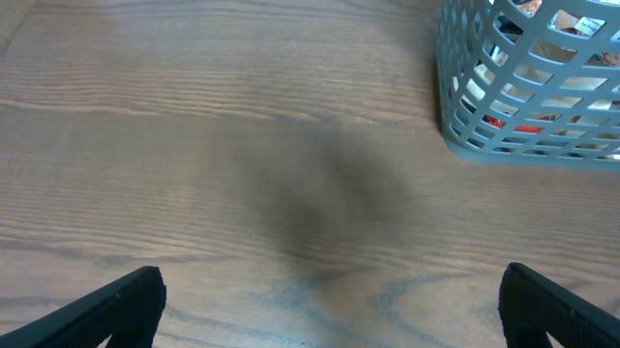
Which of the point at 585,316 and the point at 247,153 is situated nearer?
the point at 585,316

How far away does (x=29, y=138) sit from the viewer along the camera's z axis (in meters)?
0.42

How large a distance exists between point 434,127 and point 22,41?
0.65 meters

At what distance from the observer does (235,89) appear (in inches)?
17.27

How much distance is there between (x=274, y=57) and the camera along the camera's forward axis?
461 millimetres

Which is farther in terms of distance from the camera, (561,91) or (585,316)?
(561,91)

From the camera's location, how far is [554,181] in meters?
0.36

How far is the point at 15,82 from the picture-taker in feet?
1.51

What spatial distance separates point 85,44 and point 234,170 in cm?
34.7

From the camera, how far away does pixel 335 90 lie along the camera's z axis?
1.412 feet

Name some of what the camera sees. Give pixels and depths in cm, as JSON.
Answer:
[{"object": "container", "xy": [542, 126], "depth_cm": 27.1}]

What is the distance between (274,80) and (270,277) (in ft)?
0.87

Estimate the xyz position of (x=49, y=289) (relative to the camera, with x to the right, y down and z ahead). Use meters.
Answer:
(-0.281, 0.123, 0.333)

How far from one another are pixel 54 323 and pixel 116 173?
1.250ft

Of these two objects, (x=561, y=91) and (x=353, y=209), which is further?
(x=353, y=209)

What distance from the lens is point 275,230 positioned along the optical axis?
1.149ft

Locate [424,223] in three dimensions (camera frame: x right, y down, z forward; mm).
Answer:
(124, 54, 346)

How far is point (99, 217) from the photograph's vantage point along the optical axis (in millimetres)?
365
